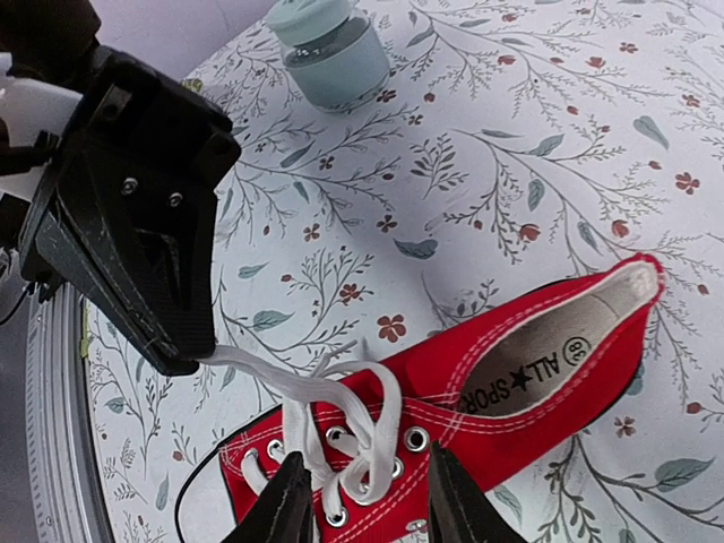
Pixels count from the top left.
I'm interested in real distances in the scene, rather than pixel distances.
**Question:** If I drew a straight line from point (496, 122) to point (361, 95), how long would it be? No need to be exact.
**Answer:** Point (496, 122) and point (361, 95) sit about 113 mm from each other.

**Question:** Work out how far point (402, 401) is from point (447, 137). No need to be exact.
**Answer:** Taking depth into account, point (402, 401) and point (447, 137) are 189 mm apart.

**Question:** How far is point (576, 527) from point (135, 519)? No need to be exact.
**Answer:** Measured point to point, point (576, 527) and point (135, 519) are 291 mm apart.

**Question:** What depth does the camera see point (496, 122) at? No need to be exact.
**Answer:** In this image, the depth of point (496, 122) is roughly 243 mm.

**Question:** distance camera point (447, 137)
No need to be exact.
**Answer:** From where the picture was taken, point (447, 137) is about 253 mm away.

